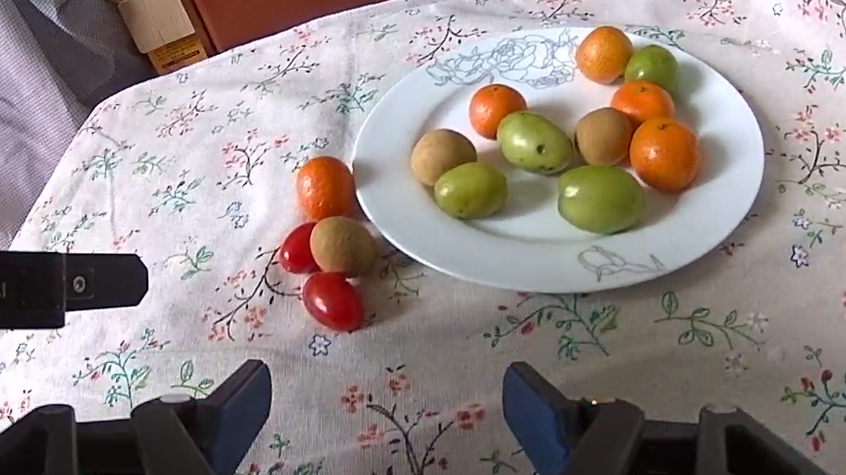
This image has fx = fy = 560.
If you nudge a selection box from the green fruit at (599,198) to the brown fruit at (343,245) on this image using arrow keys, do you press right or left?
Left.
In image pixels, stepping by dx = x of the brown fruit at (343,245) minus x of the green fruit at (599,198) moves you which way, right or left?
Left.
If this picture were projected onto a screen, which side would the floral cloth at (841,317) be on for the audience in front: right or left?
Right.
